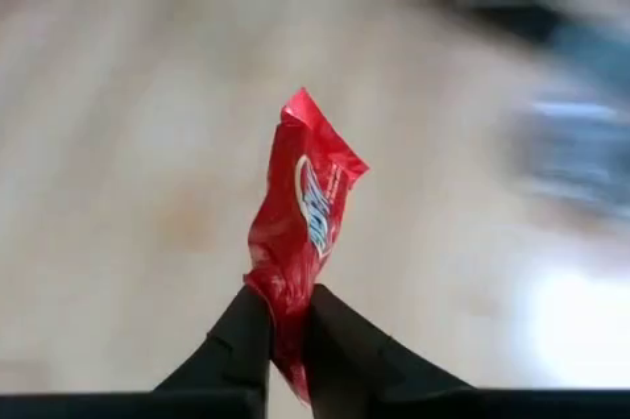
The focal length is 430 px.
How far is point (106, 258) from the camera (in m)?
0.218
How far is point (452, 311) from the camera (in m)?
0.256
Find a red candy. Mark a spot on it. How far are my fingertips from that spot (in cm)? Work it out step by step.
Where the fingertips would meet: pixel (298, 307), depth ≈ 10.9 cm
Red candy: pixel (315, 170), depth ≈ 10.3 cm
Forward = object depth - fingertip depth = 10.3 - 10.9 = -0.6 cm
Right of the fingertips ≈ 0.4 cm
Down from the fingertips ≈ -3.4 cm
Distance = sqrt(forward^2 + right^2 + down^2) = sqrt((-0.6)^2 + 0.4^2 + (-3.4)^2) = 3.5 cm
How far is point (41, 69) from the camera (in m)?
0.249
